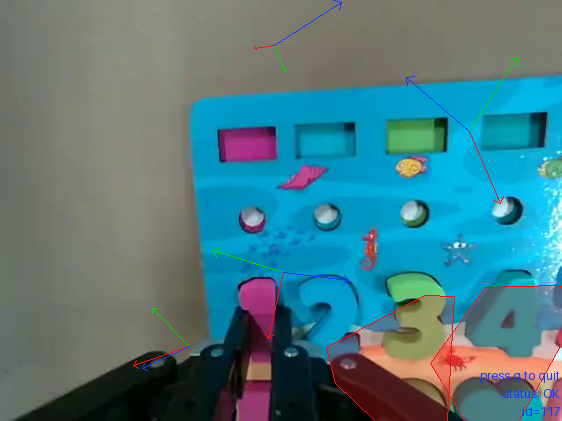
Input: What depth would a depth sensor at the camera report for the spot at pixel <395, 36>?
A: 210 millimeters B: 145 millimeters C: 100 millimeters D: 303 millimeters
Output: B
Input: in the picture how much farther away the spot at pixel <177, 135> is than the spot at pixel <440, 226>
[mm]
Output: 21 millimeters
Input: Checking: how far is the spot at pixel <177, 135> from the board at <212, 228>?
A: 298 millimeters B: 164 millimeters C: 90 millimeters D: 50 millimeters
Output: D
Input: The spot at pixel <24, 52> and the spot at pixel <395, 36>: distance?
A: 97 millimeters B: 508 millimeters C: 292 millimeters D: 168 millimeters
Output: D
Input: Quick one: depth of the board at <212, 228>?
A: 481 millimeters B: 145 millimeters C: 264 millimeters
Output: B
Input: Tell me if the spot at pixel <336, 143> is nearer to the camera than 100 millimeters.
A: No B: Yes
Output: A
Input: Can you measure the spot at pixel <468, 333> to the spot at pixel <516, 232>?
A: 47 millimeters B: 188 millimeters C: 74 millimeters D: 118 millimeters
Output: A
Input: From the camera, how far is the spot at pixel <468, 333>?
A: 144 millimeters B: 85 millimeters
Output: A
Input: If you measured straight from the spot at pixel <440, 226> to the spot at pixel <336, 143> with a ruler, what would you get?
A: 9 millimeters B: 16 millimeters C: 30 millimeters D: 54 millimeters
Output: D
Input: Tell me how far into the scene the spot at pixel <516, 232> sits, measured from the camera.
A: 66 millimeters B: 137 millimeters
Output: B
